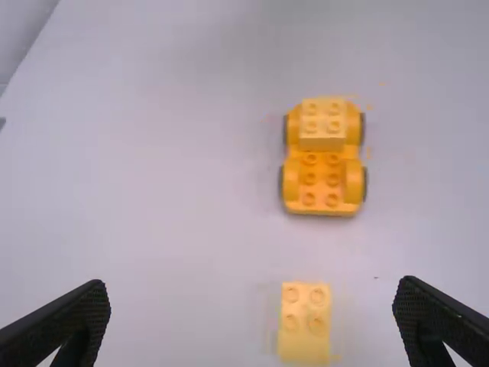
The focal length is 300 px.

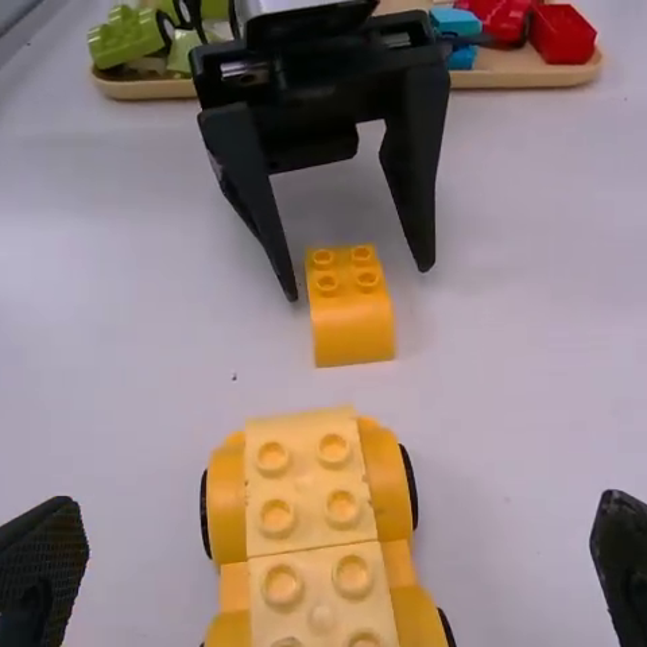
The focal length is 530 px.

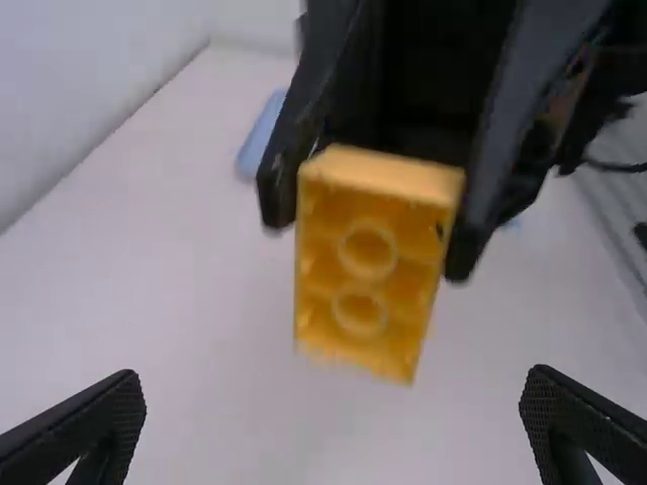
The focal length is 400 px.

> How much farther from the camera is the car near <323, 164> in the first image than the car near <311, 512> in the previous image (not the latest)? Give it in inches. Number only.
3.6
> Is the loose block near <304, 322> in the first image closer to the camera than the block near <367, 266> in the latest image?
no
